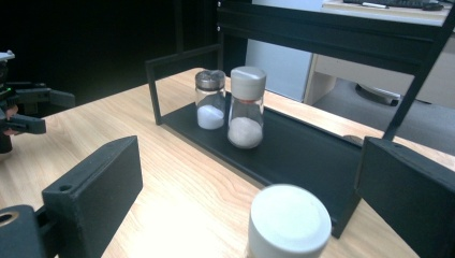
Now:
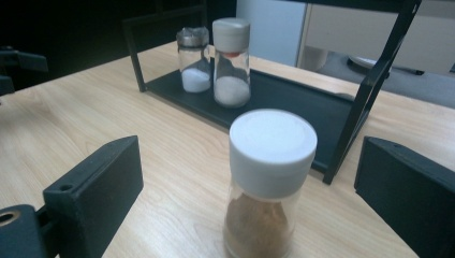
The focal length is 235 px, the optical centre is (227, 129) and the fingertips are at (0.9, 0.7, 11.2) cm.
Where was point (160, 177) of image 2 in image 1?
[173, 219]
